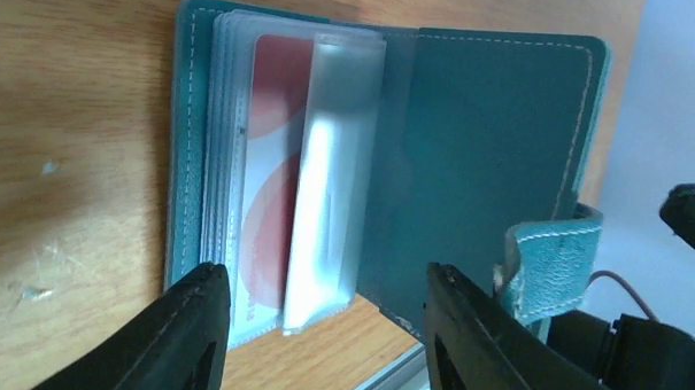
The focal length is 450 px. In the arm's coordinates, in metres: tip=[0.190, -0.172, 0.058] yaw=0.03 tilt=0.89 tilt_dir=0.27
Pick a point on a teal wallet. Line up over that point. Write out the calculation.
Teal wallet: pixel (486, 118)
Going straight down, the gripper lands at: (225, 235)
Gap right in the picture ≈ 0.057 m
Gap up in the picture ≈ 0.028 m
Picture right, in the arm's axes = (cos(yaw), sin(yaw)) = (cos(0.03), sin(0.03)) = (1.000, 0.030)
Picture up, in the arm's axes = (-sin(yaw), cos(yaw)) = (-0.030, 1.000)
Move = gap right × picture right + gap up × picture up = 0.057 × (1.000, 0.030) + 0.028 × (-0.030, 1.000) = (0.056, 0.030) m
Target = tip + move = (0.190, -0.172) + (0.056, 0.030) = (0.246, -0.142) m
Distance to move = √(0.056² + 0.030²) = 0.064 m
Already lined up (within 0.02 m)? 0.064 ≥ 0.02, so no
